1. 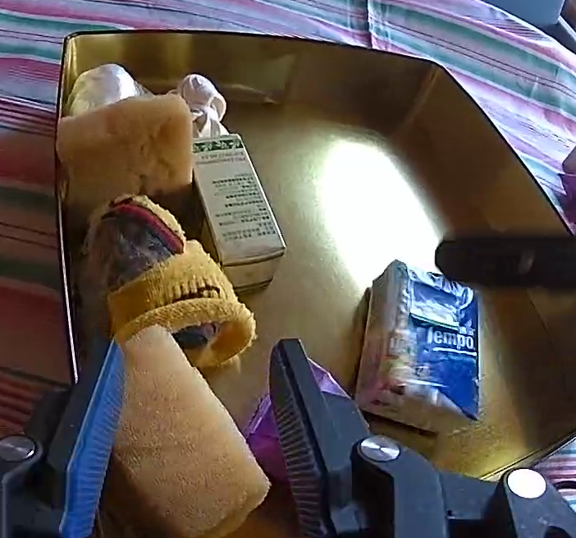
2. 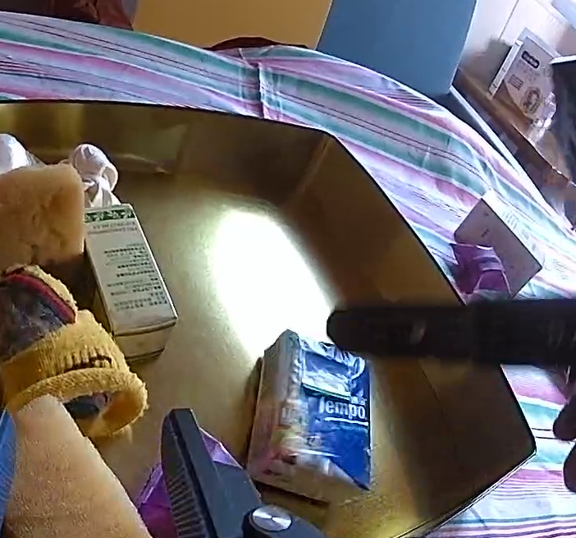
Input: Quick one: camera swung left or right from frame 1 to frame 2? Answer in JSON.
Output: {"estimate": "right"}
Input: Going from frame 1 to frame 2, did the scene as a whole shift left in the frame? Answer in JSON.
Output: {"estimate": "yes"}
